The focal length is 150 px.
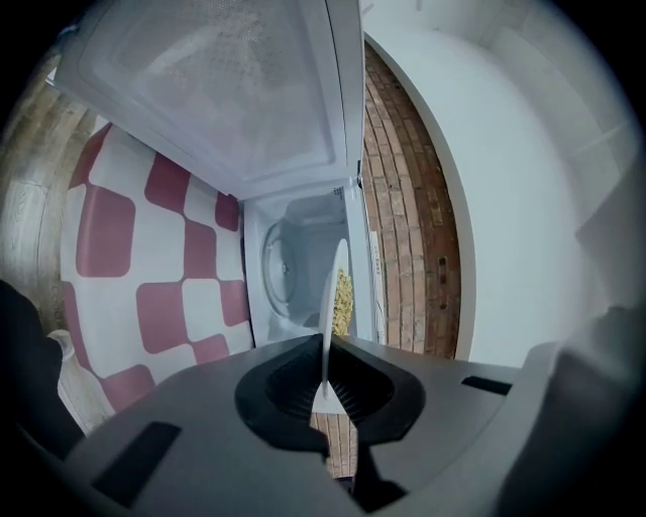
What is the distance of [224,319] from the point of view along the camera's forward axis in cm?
21.2

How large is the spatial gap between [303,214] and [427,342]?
734mm

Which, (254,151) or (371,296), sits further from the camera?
(371,296)

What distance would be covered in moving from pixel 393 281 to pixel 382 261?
0.09 m

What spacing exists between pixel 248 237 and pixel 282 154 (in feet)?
0.56

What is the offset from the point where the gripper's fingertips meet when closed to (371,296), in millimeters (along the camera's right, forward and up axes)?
(72, 126, -7)

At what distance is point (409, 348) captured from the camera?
0.56 m

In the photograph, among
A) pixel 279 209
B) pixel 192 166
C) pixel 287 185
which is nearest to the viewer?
pixel 192 166

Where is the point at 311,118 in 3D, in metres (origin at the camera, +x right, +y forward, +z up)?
(-0.011, 0.122, 0.143)

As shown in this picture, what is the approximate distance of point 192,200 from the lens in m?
0.17

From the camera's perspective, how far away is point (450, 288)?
1.753 ft

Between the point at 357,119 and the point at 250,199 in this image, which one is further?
the point at 250,199

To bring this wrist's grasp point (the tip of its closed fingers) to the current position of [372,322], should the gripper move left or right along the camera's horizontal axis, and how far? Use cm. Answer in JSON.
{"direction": "right", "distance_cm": 7.5}

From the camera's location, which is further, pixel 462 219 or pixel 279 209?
pixel 462 219

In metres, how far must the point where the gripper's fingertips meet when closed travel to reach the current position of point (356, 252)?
0.15

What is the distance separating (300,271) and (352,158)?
380 mm

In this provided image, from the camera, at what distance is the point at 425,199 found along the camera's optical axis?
1.835 ft

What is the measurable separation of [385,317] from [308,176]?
591mm

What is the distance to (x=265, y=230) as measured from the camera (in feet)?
1.03

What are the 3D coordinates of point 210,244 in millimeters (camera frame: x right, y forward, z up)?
(-175, 206, 23)

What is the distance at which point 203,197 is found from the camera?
19.2cm

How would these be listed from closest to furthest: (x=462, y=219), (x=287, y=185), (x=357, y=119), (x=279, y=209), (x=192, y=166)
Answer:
(x=357, y=119)
(x=192, y=166)
(x=287, y=185)
(x=279, y=209)
(x=462, y=219)

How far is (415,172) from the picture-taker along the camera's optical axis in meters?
0.57

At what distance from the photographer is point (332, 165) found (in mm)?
202

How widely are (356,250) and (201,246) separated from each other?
0.24 meters

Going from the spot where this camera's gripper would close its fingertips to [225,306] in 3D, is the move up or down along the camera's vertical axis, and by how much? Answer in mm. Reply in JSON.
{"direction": "down", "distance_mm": 24}

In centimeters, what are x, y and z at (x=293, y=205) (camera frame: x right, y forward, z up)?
(-7.4, 36.8, 13.6)
